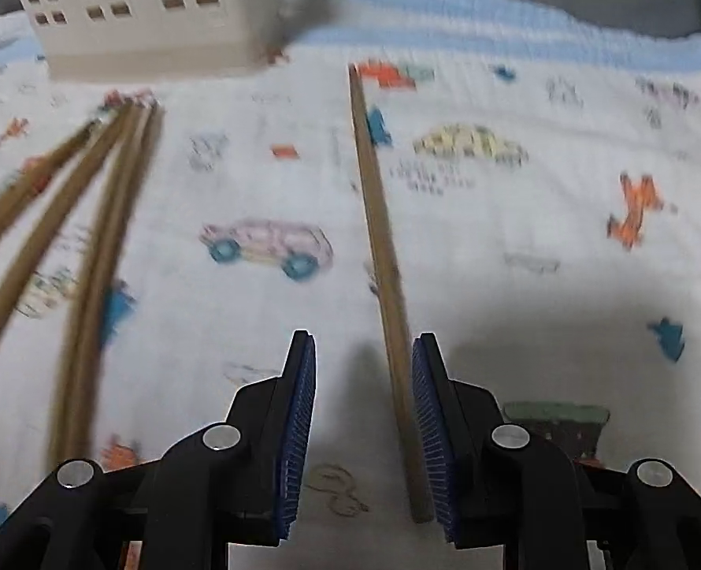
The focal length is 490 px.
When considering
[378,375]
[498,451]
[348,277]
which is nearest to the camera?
[498,451]

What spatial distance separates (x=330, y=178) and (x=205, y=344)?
93 mm

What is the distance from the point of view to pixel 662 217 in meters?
0.187

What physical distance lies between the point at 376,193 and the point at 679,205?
0.480 feet

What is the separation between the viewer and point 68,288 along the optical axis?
0.603 feet

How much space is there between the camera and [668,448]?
0.131 meters

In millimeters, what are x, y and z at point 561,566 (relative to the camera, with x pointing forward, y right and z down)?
(53, 28, 39)

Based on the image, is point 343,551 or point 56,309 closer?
point 343,551

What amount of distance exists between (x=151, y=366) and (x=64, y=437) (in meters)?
0.043

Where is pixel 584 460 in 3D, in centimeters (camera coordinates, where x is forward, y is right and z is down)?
(13.4, 7.3, 5.7)

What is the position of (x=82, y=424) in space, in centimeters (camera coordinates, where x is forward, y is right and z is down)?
(14.7, -9.3, 5.1)

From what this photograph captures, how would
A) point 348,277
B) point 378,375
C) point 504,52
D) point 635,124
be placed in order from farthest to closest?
point 504,52
point 635,124
point 348,277
point 378,375

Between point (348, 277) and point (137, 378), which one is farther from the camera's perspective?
point (348, 277)

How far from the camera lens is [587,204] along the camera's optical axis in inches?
7.67

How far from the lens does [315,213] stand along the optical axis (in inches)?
7.94

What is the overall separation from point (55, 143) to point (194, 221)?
135mm

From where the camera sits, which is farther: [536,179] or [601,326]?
[536,179]

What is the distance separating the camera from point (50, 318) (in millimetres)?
176

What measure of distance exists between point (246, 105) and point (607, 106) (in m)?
0.208

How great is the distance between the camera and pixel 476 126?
22.9 centimetres

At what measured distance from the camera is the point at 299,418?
0.316ft

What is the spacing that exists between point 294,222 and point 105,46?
20.4 cm

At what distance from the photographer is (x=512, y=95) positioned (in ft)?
0.806
